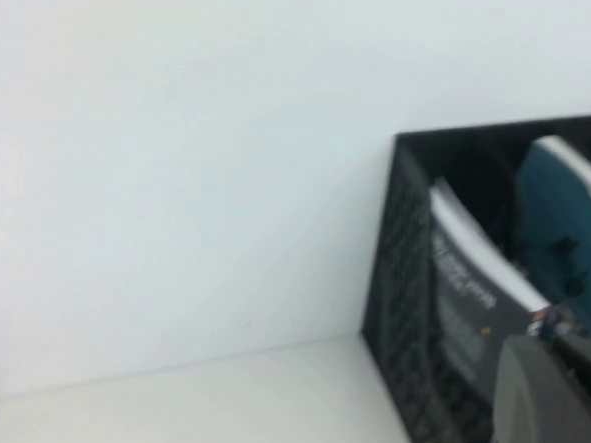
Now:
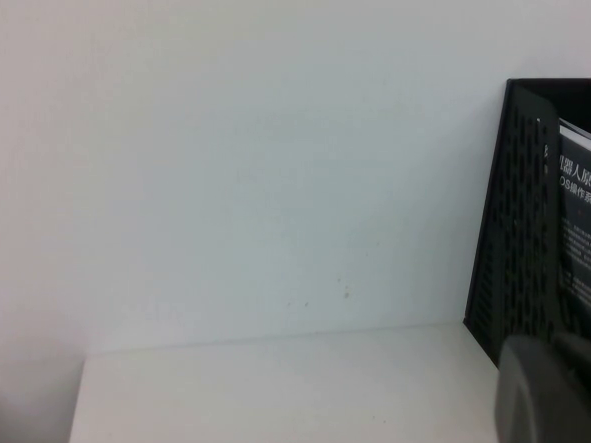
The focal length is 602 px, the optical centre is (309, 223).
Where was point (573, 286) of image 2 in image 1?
[442, 342]
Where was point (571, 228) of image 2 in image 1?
[440, 296]
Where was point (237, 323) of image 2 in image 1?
[142, 352]
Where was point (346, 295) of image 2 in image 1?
[247, 321]
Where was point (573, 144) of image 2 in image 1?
[441, 226]
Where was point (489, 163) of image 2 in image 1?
[379, 205]
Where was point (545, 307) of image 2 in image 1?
[419, 352]
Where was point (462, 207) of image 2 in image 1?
[354, 242]
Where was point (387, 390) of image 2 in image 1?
[281, 416]
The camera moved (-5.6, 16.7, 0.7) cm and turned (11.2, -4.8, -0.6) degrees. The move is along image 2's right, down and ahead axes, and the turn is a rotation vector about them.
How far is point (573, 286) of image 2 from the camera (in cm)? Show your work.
Same point in image 1: (442, 342)
Lens distortion: small
Without the rotation = (442, 342) rotated by (-11.2, 4.8, 0.6) degrees = (504, 477)
Shift in y = 477 - 286 = 191 px
Pixels from centre = 477 - 223 = 254 px
Depth = (focal length * move down - pixels from centre * move ahead) / shift = (602 * 16.7 - 254 * 0.7) / 191 = (10053.4 - 177.8) / 191 = 9875.6 / 191 = 51.7 cm
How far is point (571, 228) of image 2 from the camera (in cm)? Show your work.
Same point in image 1: (440, 296)
Lens distortion: small
Without the rotation = (440, 296) rotated by (-11.2, 4.8, 0.6) degrees = (500, 425)
Shift in y = 425 - 228 = 197 px
Pixels from centre = 425 - 223 = 202 px
Depth = (focal length * move down - pixels from centre * move ahead) / shift = (602 * 16.7 - 202 * 0.7) / 197 = (10053.4 - 141.4) / 197 = 9912 / 197 = 50.3 cm
